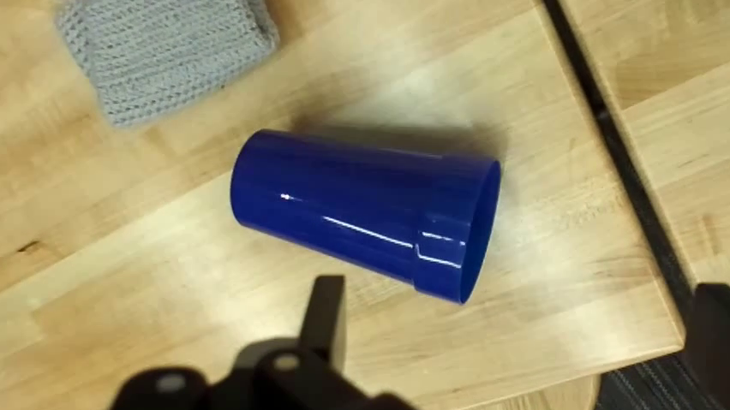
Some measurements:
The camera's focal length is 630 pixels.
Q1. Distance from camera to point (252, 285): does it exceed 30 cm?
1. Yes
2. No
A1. 1. Yes

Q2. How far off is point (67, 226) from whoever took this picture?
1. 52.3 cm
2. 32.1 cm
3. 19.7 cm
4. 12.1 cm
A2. 1. 52.3 cm

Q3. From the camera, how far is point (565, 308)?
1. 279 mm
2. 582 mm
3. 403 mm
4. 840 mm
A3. 3. 403 mm

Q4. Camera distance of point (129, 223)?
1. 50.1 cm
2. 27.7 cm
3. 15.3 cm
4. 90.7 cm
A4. 1. 50.1 cm

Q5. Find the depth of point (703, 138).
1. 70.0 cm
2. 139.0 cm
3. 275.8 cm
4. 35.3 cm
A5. 4. 35.3 cm

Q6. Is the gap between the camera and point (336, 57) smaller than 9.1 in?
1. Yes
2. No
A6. 2. No

